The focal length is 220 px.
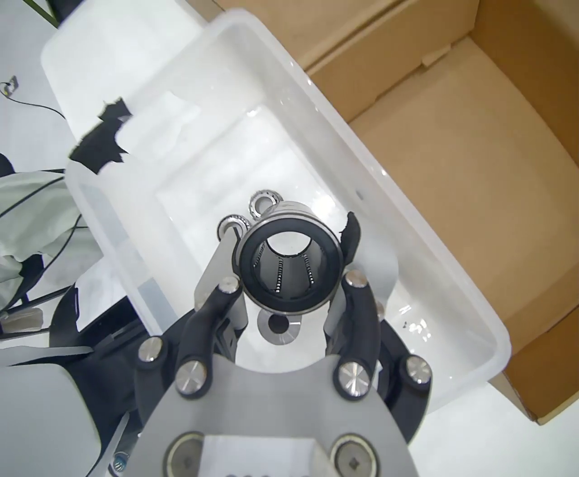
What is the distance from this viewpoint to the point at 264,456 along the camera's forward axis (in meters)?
0.043

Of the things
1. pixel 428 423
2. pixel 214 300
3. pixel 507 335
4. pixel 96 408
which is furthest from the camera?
pixel 96 408

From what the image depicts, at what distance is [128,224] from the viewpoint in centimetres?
26.8

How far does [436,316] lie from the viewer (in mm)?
188

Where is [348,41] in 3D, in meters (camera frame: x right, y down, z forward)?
(0.053, -0.147, 0.160)

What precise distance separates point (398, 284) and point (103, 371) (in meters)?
0.683

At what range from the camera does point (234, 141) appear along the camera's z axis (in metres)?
0.245

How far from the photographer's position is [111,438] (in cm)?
38.7

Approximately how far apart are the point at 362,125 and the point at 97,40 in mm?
397

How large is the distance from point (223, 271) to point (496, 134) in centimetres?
28.4

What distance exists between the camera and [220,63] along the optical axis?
0.172m

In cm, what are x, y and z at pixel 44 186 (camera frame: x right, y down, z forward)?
(-53.1, -9.8, 45.1)

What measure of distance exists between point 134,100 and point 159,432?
20.3cm

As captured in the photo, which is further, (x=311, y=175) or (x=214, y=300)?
(x=311, y=175)

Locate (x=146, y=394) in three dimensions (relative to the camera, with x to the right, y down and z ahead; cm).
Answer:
(-4.1, 5.0, 6.2)

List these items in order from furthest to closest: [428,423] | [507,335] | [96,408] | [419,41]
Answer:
[96,408]
[428,423]
[419,41]
[507,335]

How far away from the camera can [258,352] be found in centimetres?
23.4

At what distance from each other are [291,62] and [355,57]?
69 mm

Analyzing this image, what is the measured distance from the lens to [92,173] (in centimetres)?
18.6

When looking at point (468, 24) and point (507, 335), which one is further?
point (468, 24)

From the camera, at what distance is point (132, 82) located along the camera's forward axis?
27.3 centimetres

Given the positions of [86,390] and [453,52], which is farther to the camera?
[86,390]

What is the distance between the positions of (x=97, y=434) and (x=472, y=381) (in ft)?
1.378
